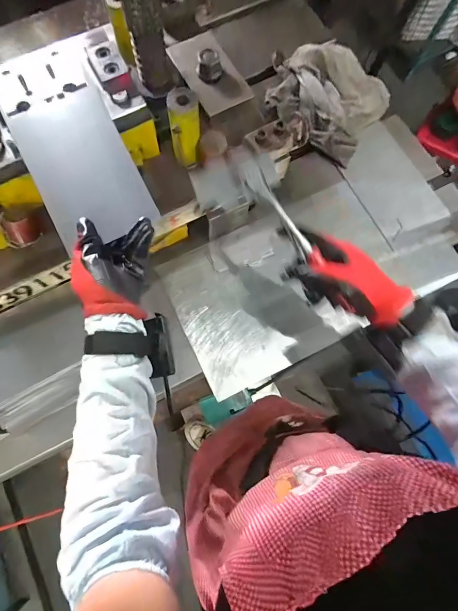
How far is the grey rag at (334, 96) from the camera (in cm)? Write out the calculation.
Edge pixels: (274, 52), (372, 124)
Physical size: about 23.6 cm
Size in pixels = sqrt((372 - 274)^2 + (124 - 52)^2) = 122 px
Focal length: about 330 px
Distance from the camera = focal length * physical size / size in pixels = 330 * 23.6 / 122 = 63.8 cm
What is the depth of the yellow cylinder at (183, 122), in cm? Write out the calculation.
Edge pixels: (181, 86), (188, 168)
Physical size: about 11.3 cm
Size in pixels = sqrt((188 - 181)^2 + (168 - 86)^2) = 82 px
Distance from the camera = focal length * physical size / size in pixels = 330 * 11.3 / 82 = 45.5 cm
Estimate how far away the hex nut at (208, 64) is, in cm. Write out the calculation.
Edge pixels: (210, 48), (210, 85)
Physical size: about 5.6 cm
Size in pixels = 85 - 48 = 37 px
Distance from the camera = focal length * physical size / size in pixels = 330 * 5.6 / 37 = 49.9 cm
